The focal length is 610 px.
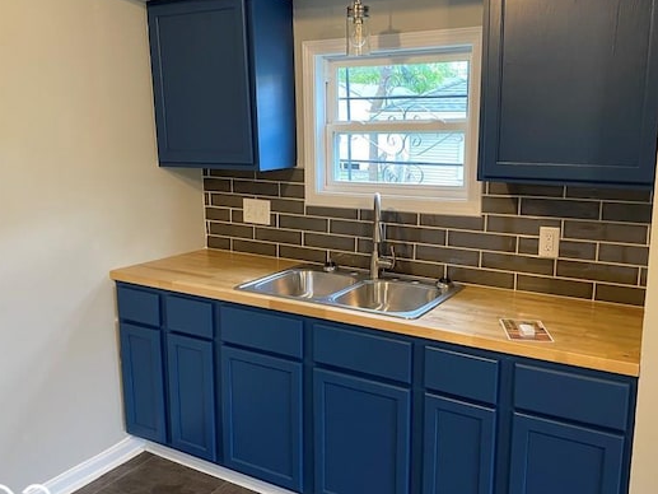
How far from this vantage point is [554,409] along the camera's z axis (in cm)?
179

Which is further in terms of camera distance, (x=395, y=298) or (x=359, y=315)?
(x=395, y=298)

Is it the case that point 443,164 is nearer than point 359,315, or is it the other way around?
point 359,315

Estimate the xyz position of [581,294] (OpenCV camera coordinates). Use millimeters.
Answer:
(947, 179, 2271)

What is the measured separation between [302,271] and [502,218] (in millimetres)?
898

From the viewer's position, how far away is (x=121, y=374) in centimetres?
283

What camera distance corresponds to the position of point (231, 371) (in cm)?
247

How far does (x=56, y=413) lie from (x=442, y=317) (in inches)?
64.4

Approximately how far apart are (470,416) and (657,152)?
965 mm

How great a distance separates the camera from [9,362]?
7.74 feet

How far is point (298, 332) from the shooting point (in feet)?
7.41

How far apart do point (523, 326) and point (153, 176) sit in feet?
5.91

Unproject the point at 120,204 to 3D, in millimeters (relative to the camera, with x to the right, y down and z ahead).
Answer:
(-911, -187, 2726)

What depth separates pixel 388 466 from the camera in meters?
2.15

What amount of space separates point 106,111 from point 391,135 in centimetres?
121

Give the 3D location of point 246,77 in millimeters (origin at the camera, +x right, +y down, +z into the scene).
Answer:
(-337, -694, 2528)

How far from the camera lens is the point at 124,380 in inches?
111

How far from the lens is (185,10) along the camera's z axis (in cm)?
260

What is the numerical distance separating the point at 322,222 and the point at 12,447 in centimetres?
154

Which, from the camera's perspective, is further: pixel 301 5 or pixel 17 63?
pixel 301 5

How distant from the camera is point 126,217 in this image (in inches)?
109
